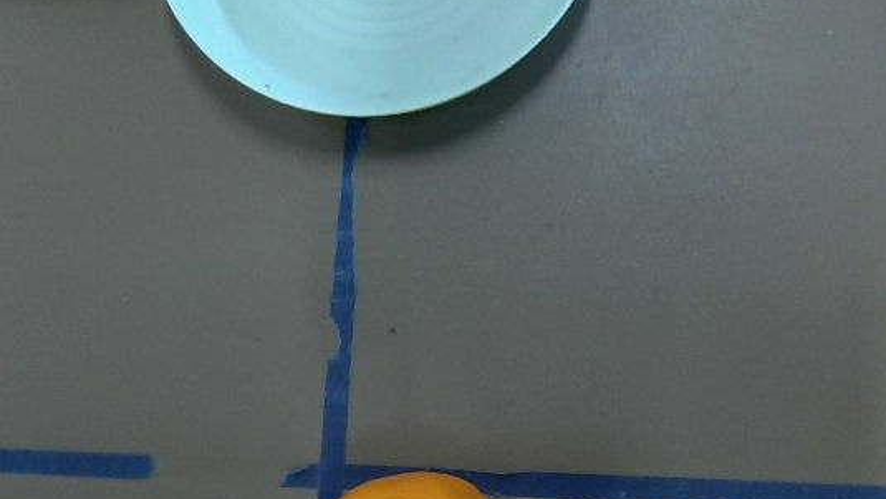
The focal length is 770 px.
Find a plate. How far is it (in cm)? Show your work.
Position in the image: (351, 27)
Endpoints: (182, 26), (552, 26)
Apparent span = 552 - 182 = 370 px
Real span ≈ 14.7 cm
Distance = focal length * real span / apparent span = 770 * 14.7 / 370 = 30.6 cm
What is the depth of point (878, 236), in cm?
29.2
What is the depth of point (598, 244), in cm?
30.0
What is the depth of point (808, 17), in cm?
30.4
